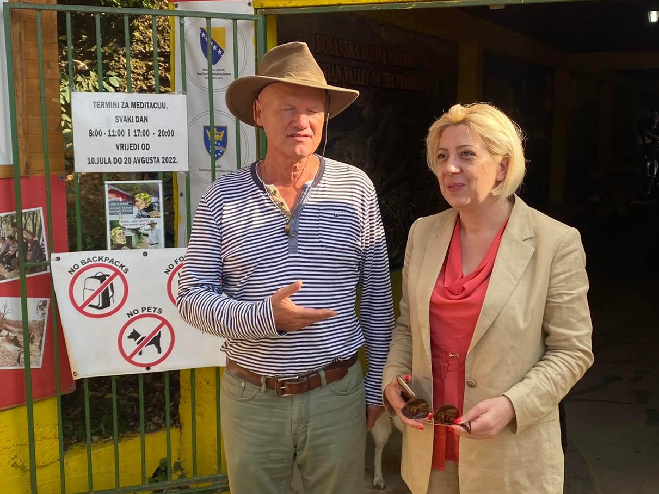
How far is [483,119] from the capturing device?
2.22 m

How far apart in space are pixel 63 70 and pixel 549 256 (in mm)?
6482

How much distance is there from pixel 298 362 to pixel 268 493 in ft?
1.60

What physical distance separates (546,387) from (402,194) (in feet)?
16.3

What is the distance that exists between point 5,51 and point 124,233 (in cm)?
98

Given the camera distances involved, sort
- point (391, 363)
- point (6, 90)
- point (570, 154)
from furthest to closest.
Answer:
1. point (570, 154)
2. point (6, 90)
3. point (391, 363)

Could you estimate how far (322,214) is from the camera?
8.75 ft

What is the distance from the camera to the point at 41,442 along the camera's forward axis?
4.03m

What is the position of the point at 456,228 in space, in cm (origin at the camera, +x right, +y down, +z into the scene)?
(38, -6, 242)

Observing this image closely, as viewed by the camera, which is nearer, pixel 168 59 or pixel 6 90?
pixel 6 90

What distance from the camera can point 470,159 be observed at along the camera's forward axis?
2.22m

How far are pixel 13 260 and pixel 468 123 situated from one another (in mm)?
2494

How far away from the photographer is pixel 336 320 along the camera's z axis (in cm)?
268

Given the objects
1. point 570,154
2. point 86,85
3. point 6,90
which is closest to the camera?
point 6,90

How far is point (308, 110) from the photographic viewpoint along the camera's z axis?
265 centimetres

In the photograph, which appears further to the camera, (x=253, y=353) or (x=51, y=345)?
(x=51, y=345)

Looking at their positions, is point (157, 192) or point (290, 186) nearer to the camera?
point (290, 186)

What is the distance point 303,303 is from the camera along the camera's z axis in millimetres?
2619

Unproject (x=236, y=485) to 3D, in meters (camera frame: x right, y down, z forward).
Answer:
(-0.31, 0.80, 2.74)

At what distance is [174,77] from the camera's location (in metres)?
4.29

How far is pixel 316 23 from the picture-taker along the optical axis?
18.7 feet

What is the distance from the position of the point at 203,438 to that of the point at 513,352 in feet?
8.65

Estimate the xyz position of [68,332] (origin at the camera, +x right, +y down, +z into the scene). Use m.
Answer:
(-1.21, 0.40, 3.80)
